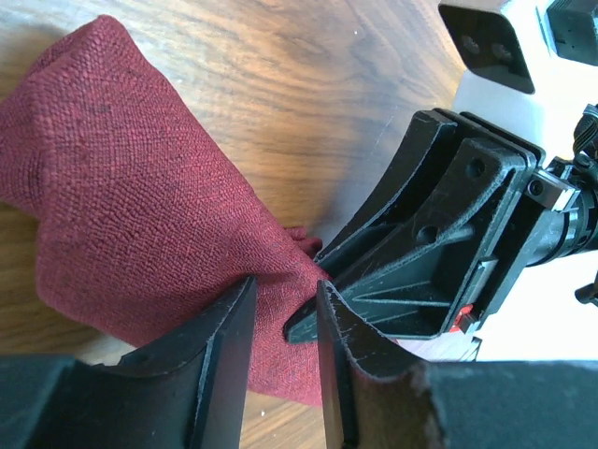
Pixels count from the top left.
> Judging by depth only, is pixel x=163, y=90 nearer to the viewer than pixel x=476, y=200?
yes
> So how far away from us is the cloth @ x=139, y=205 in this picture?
9.8 cm
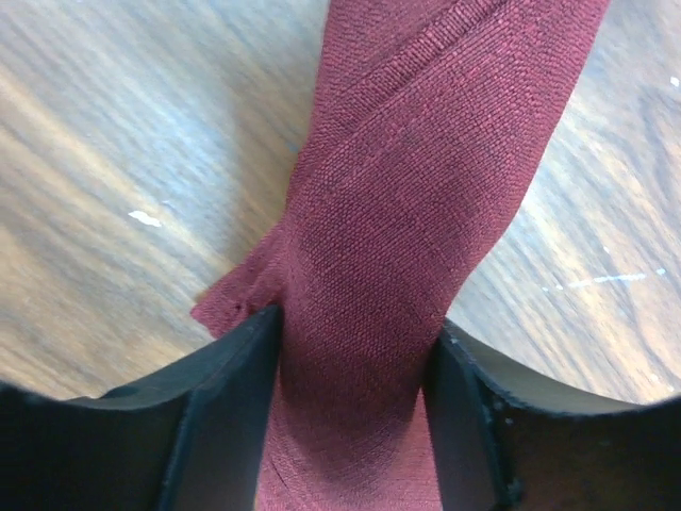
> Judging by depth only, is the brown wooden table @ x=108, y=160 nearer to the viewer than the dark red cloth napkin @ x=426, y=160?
no
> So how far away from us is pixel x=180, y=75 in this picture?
11.6 cm
